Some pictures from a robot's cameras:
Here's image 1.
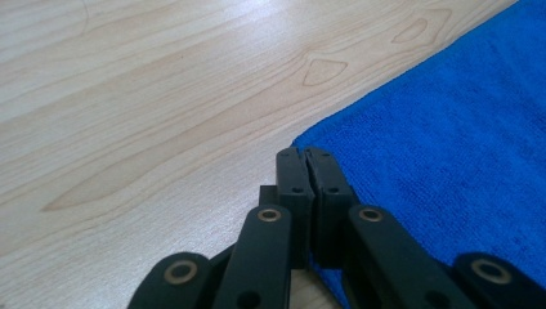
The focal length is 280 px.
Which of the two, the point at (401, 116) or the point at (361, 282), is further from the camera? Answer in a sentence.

Of the point at (401, 116) and the point at (361, 282), the camera is farther from the point at (401, 116).

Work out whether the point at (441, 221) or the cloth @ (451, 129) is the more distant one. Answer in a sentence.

Of the point at (441, 221) and the cloth @ (451, 129), the one farther from the camera is the cloth @ (451, 129).

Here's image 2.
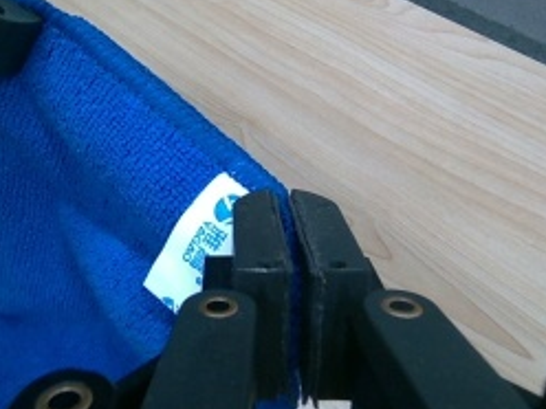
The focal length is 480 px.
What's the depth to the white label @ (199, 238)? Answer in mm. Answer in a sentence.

The white label @ (199, 238) sits 95 mm from the camera.

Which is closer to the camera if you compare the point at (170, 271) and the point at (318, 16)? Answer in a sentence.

The point at (170, 271) and the point at (318, 16) differ in depth, and the closer of them is the point at (170, 271).

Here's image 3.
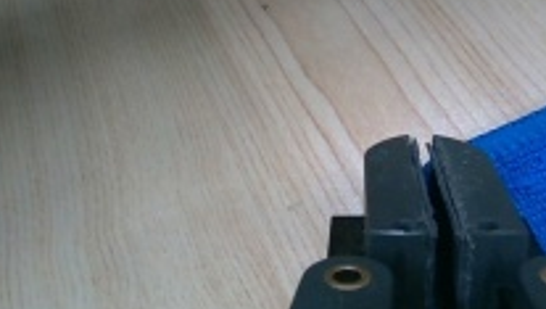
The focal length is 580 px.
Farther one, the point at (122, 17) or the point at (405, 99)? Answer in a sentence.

In this photo, of the point at (122, 17) and the point at (405, 99), the more distant one is the point at (122, 17).

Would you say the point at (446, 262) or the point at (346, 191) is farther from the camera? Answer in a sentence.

Depth comparison of the point at (446, 262) and the point at (346, 191): the farther is the point at (346, 191).

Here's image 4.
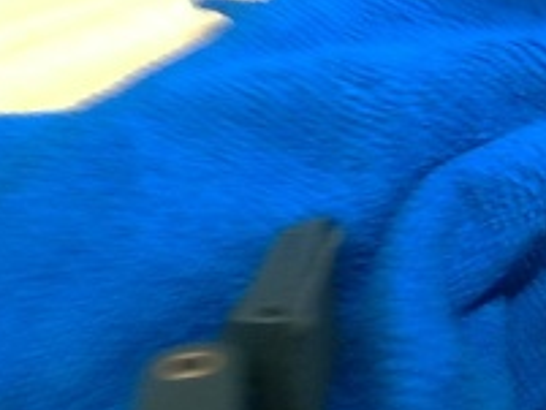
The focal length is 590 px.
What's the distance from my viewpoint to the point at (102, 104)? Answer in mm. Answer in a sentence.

The point at (102, 104) has a depth from the camera of 120 mm.

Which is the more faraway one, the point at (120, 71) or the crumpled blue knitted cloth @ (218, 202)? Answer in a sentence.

Out of the point at (120, 71) and the crumpled blue knitted cloth @ (218, 202), the one further from the camera is the point at (120, 71).

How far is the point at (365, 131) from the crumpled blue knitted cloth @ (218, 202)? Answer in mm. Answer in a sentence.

The distance from the point at (365, 131) to the crumpled blue knitted cloth @ (218, 202) is 30 mm.

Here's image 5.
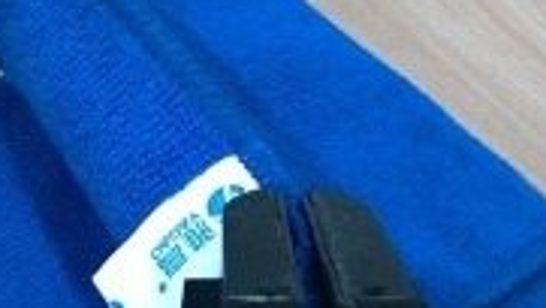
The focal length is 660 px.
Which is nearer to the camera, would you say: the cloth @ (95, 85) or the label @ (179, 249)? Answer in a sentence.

Of the two, the cloth @ (95, 85) and the label @ (179, 249), the one nearest the camera is the label.

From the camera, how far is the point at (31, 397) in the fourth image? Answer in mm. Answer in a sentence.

Seen from the camera, the point at (31, 397) in the fourth image lies at a depth of 95 mm.

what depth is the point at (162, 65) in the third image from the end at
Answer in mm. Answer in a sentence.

The distance between the camera and the point at (162, 65) in the third image from the end comes out to 168 mm.

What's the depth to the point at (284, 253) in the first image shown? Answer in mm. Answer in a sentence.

Seen from the camera, the point at (284, 253) in the first image shown lies at a depth of 59 mm.

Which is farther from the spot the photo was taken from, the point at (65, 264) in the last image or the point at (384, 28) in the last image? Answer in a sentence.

Of the point at (65, 264) in the last image and the point at (384, 28) in the last image, the one farther from the camera is the point at (384, 28) in the last image.

